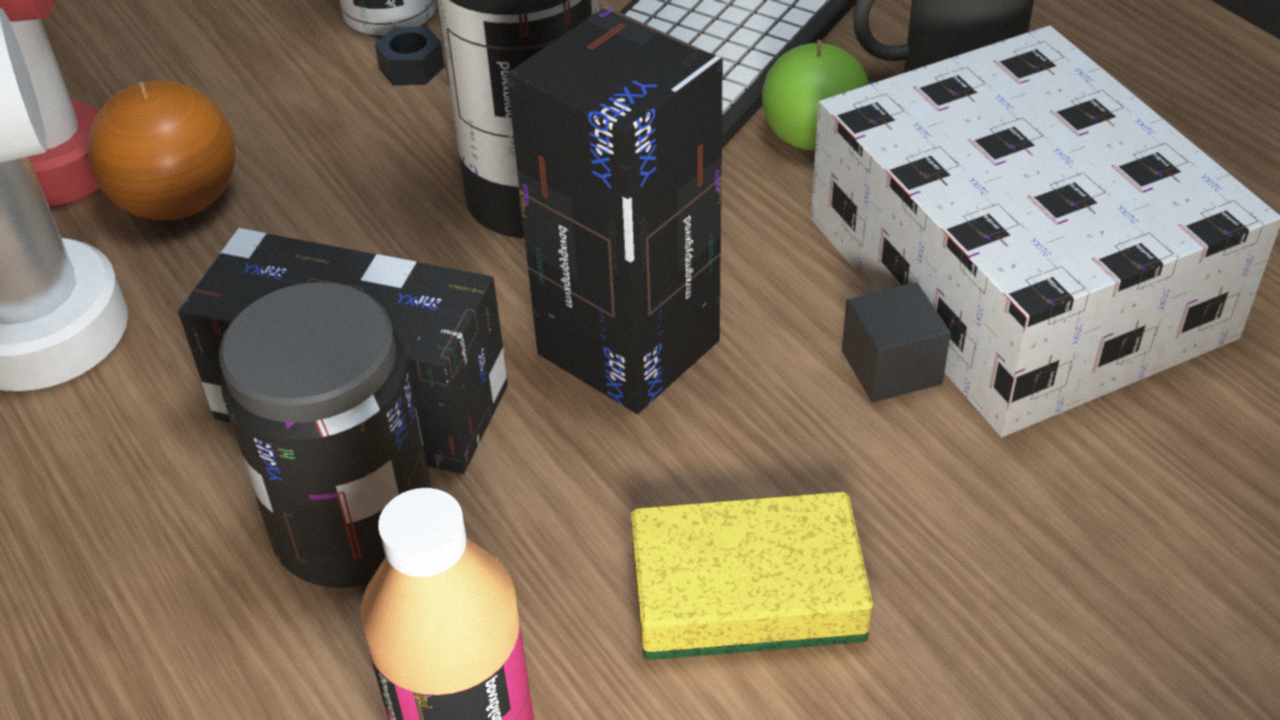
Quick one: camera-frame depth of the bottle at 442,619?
About 22.2 inches
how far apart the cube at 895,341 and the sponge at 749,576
About 6.3 inches
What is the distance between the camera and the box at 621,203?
About 28.0 inches
